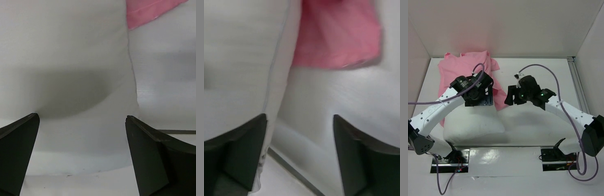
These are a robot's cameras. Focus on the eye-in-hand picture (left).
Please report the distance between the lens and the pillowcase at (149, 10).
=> 28.6 centimeters
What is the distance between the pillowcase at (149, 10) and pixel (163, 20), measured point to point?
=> 3.4 centimeters
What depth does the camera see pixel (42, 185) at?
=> 45.6 centimeters
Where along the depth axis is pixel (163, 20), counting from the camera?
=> 29.9 centimeters
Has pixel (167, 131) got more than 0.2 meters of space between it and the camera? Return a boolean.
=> true
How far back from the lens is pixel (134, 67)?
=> 33.2 centimeters
